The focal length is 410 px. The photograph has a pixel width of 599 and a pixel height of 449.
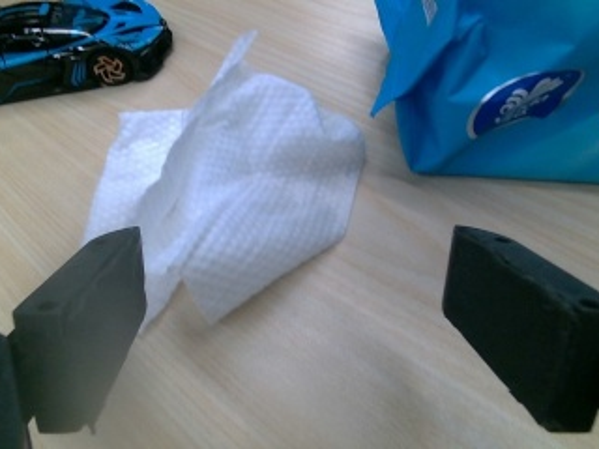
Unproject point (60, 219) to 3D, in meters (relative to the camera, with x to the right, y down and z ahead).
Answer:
(-0.106, -0.002, 0.171)

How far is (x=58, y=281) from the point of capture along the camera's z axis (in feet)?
0.220

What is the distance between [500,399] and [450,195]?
0.078 m

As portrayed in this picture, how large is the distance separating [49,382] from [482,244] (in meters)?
0.083

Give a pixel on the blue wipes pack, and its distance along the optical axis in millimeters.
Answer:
[519,85], 139 millimeters

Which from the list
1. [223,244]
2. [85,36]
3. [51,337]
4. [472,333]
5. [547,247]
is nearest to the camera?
[51,337]

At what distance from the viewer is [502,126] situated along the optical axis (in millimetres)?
157

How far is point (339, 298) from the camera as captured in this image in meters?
0.148

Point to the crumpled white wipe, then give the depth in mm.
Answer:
(238, 176), 167 mm

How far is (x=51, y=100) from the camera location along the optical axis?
21.9 centimetres

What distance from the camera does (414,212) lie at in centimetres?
16.8

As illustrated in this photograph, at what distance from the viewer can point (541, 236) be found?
16.0 cm

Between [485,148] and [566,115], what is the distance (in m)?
0.027

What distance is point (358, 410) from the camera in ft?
0.418

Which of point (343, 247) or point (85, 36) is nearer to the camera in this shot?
point (343, 247)

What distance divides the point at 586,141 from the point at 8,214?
9.44 inches

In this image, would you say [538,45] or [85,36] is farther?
[85,36]

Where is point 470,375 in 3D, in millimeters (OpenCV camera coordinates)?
(53, 47, 133)

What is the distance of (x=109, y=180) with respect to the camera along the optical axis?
0.550 ft
